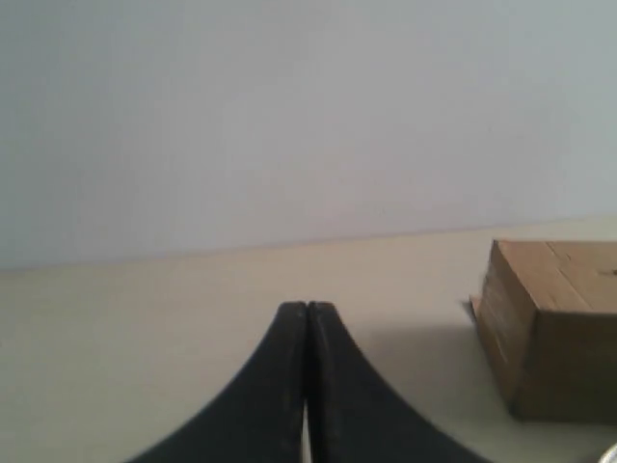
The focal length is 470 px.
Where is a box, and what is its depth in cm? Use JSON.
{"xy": [554, 329], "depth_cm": 34.9}
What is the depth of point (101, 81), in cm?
61.3
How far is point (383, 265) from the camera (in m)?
0.66
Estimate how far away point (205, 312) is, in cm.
56.3
